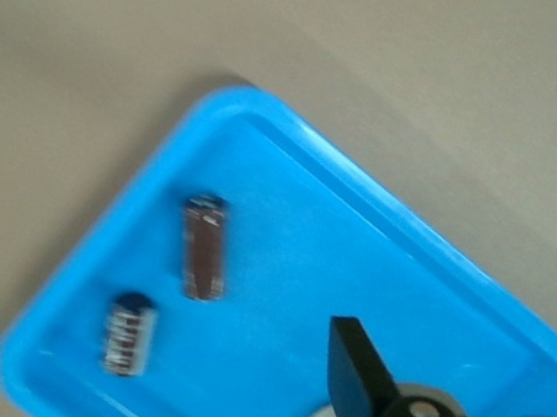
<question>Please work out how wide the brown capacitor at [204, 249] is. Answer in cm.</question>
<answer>approx. 2.6 cm</answer>
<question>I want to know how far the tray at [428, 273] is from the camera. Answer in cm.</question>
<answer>approx. 37.8 cm</answer>
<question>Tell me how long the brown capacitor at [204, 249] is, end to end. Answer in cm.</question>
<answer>approx. 6.6 cm</answer>
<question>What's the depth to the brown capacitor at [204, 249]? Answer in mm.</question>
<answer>approx. 345 mm</answer>
